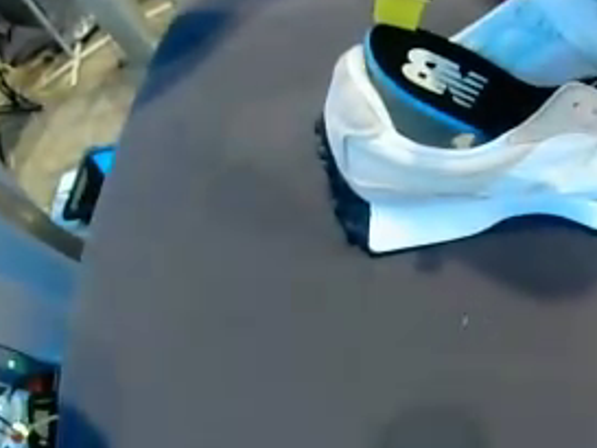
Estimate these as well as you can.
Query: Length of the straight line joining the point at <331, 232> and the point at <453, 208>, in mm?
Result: 85
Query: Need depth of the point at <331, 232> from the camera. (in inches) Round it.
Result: 12
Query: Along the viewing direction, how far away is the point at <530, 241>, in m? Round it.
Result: 0.27
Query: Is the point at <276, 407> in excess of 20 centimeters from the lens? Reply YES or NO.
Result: YES
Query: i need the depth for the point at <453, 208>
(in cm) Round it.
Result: 26
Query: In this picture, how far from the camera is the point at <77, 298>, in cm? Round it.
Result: 36
